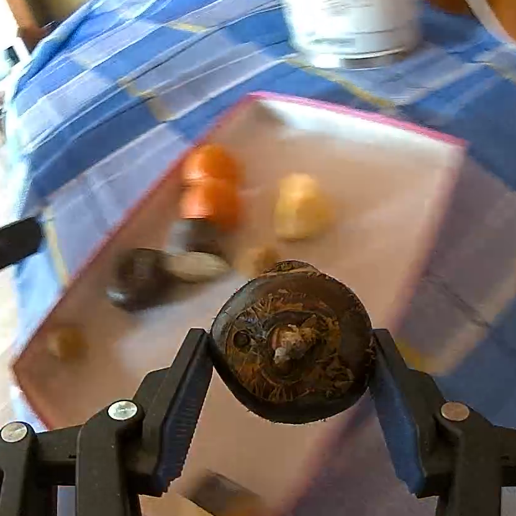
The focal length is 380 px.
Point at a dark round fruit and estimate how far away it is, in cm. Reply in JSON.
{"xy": [294, 348], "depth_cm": 9.6}
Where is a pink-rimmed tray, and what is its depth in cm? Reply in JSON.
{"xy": [439, 199], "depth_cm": 22.1}
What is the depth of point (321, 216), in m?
0.244
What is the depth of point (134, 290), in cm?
22.0
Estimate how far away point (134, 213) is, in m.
0.260
